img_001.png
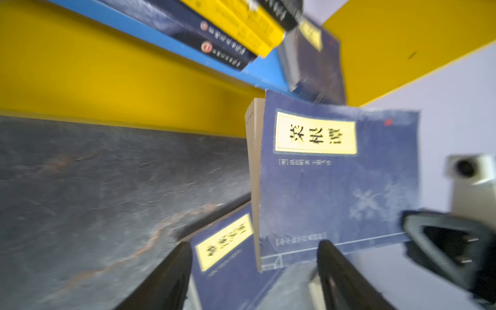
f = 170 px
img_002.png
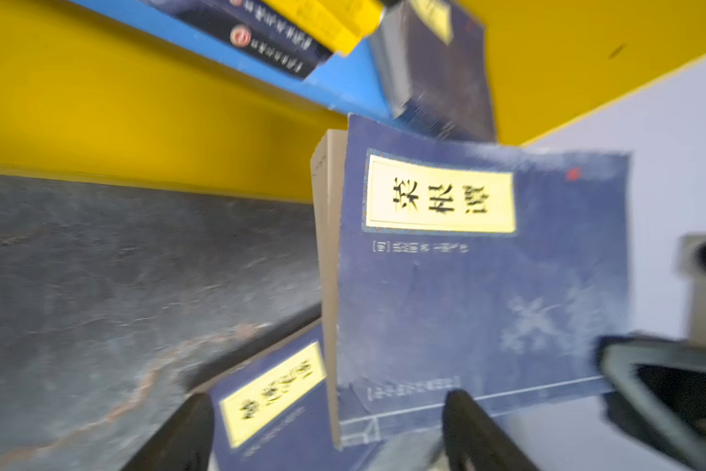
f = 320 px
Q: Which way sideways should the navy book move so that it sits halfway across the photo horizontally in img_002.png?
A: left
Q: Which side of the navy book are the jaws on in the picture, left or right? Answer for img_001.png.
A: left
